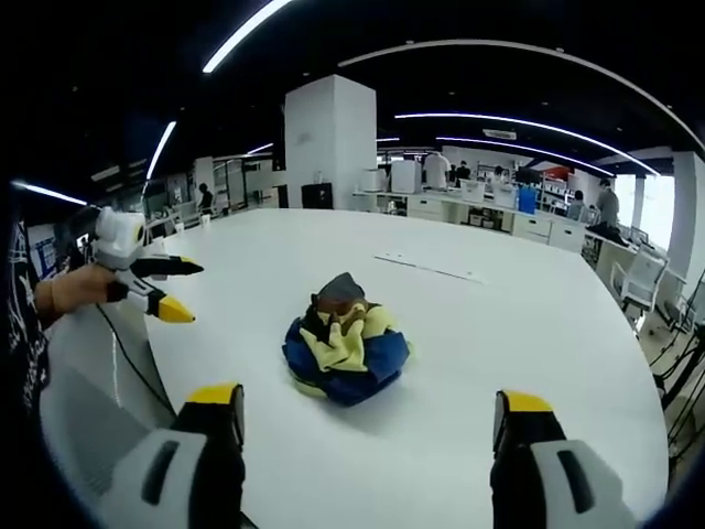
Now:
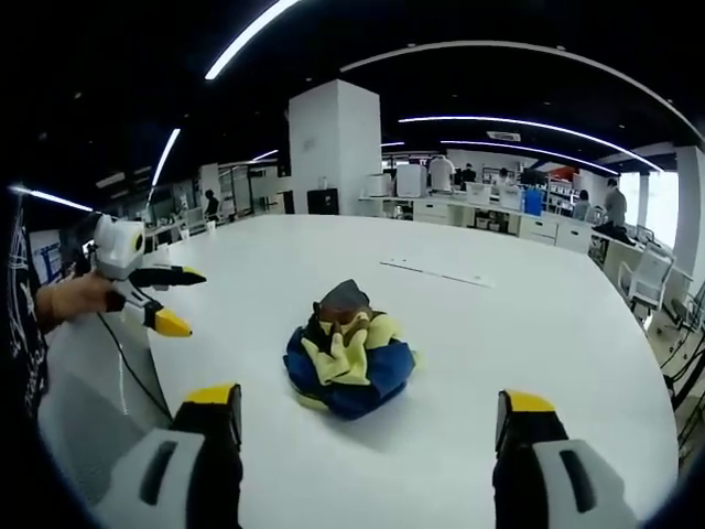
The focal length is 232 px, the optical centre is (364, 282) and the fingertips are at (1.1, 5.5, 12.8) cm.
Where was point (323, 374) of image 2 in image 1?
[322, 361]
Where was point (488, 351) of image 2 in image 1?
[480, 344]
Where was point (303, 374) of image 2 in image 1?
[302, 362]
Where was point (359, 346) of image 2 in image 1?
[357, 335]
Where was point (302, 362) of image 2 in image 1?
[300, 350]
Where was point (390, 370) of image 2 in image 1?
[385, 357]
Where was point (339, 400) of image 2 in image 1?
[338, 387]
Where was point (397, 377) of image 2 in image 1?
[392, 365]
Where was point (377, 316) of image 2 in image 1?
[372, 308]
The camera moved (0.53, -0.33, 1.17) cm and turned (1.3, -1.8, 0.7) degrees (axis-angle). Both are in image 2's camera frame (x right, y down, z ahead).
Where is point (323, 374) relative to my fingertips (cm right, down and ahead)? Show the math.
Same point in image 1: (322, 361)
Lens distortion: small
Without the rotation = (322, 361) rotated by (-1.3, 1.8, -0.7) degrees = (330, 367)
Shift in x = 330 − 323 = 7 px, too small to triangulate
Depth by eye ≈ 20.1 cm
Right of the camera ≈ -3.8 cm
Down from the camera ≈ 8.5 cm
Offset = (right, down, depth) − fingertips = (-3.8, 8.5, 20.1) − (1.1, 5.5, 12.8) = (-4.9, 3.0, 7.3) cm
Is that point where the fingertips would close? no
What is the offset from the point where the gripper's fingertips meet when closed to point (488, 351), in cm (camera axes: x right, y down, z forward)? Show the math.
Same point in image 1: (480, 344)
Lens distortion: too large to triangulate
Depth by eye ≈ 29.1 cm
Right of the camera ≈ 17.9 cm
Down from the camera ≈ 9.9 cm
Offset = (right, down, depth) − fingertips = (17.9, 9.9, 29.1) − (1.1, 5.5, 12.8) = (16.8, 4.4, 16.3) cm
Is that point where the fingertips would close? no
